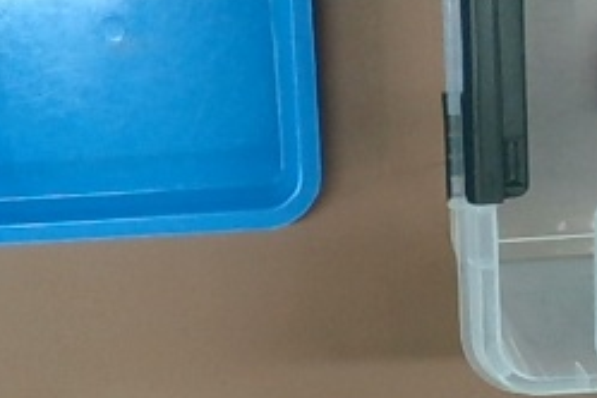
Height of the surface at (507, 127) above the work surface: 16.7 centimetres
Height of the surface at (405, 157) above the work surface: 0.0 centimetres
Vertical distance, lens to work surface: 62.7 centimetres
